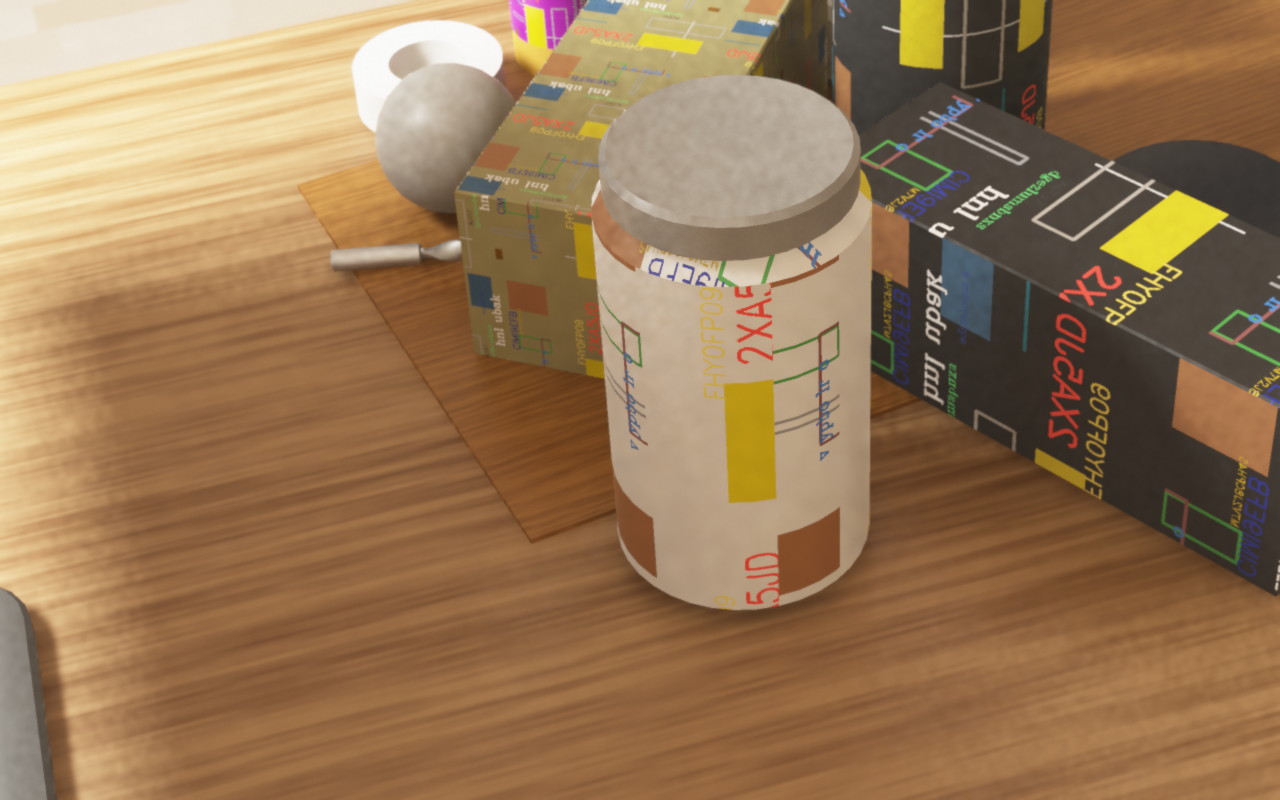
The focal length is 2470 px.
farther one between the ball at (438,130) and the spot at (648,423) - The ball at (438,130).
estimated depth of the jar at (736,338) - 28 inches.
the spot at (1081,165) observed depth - 32 inches.
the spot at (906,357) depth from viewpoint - 33 inches.
